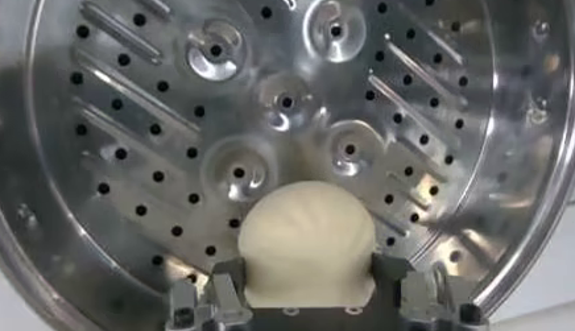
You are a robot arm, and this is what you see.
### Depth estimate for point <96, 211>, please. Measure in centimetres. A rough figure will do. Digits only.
25

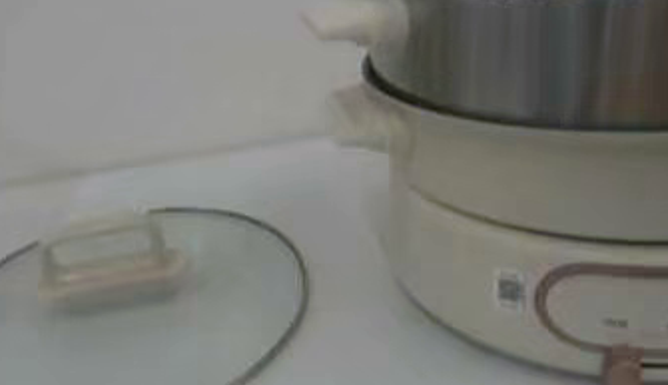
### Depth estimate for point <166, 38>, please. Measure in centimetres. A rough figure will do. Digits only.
66

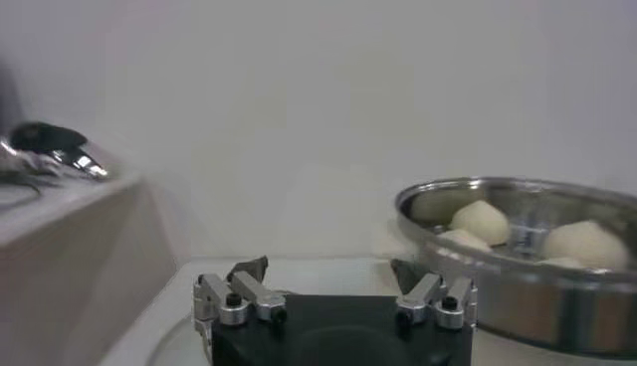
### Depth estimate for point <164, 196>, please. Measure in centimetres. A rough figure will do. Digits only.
69

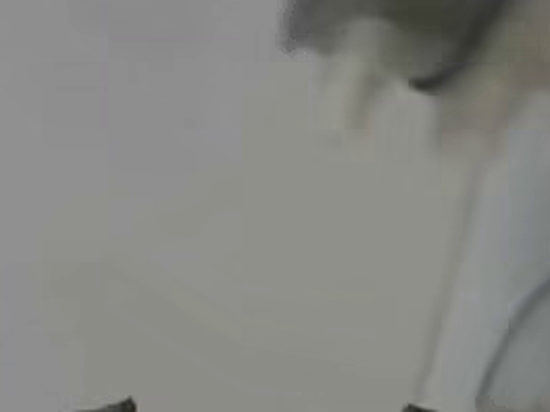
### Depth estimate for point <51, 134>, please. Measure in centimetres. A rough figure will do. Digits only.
60

